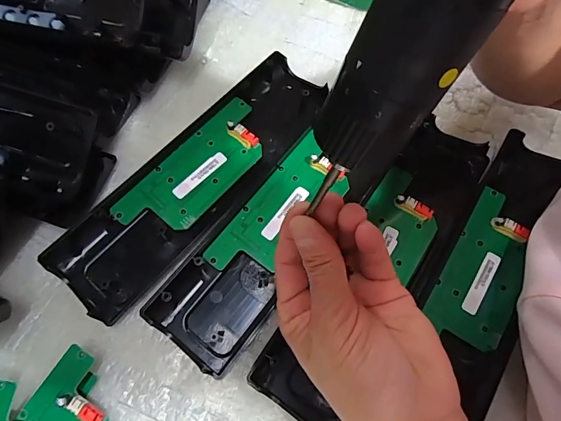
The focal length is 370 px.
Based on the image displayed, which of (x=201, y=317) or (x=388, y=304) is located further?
(x=201, y=317)

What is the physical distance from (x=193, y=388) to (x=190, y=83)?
0.25 meters

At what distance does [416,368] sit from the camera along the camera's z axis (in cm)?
16.9

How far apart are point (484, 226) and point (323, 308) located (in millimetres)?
178

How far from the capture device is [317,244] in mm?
173

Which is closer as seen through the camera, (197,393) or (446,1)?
(446,1)

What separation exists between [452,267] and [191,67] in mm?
280

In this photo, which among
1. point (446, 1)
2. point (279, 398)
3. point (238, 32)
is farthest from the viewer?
point (238, 32)

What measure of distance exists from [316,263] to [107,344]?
0.17 meters

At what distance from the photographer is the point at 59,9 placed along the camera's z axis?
299 mm

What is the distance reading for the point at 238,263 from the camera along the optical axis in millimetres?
272

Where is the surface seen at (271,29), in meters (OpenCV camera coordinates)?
(-0.009, -0.176, 0.359)

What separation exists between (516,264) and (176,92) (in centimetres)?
30.7

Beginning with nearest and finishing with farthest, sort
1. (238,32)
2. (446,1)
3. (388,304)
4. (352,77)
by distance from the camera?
(446,1), (352,77), (388,304), (238,32)

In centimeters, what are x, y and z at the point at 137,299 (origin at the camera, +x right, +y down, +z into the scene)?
(-10.2, 6.3, 26.3)

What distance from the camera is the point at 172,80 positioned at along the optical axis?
33.6 cm

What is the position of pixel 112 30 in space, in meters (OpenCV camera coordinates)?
(-0.130, -0.139, 0.288)

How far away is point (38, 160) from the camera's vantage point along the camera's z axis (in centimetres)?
27.6

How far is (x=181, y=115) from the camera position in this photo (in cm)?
31.7

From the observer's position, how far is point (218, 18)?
36.2 cm

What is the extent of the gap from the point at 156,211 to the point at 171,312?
0.246 ft

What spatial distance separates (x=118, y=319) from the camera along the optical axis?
0.26 meters

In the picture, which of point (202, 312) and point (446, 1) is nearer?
point (446, 1)
